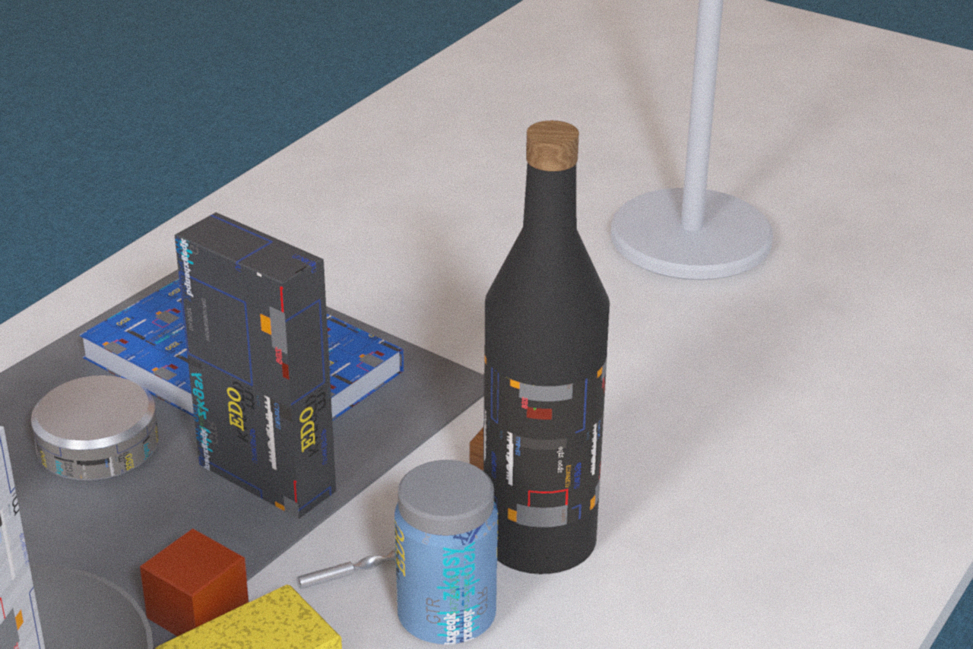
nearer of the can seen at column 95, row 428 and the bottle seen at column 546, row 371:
bottle
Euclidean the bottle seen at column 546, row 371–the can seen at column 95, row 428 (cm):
34.3
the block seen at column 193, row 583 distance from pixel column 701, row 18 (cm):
61.4
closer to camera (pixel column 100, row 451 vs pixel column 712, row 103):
pixel column 100, row 451
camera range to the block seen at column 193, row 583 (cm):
102.9
